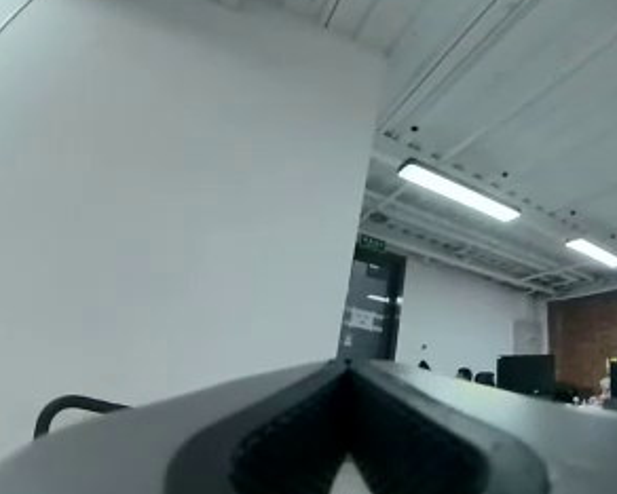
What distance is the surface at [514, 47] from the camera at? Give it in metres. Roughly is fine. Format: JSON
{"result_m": 1.3}
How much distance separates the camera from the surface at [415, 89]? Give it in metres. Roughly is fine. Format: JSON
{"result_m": 1.9}
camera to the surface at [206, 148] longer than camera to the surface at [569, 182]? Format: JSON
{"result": false}
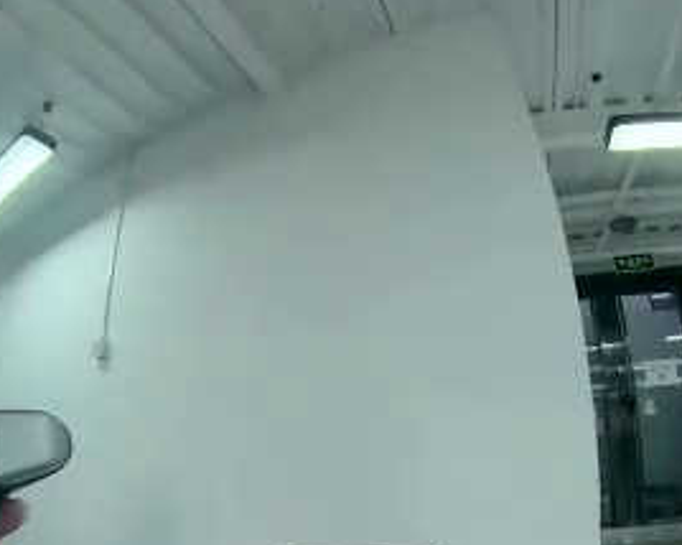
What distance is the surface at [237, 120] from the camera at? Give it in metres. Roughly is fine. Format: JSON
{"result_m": 1.8}
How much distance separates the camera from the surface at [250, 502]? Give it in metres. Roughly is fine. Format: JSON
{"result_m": 1.1}
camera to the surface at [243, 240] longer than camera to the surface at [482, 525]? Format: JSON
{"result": true}
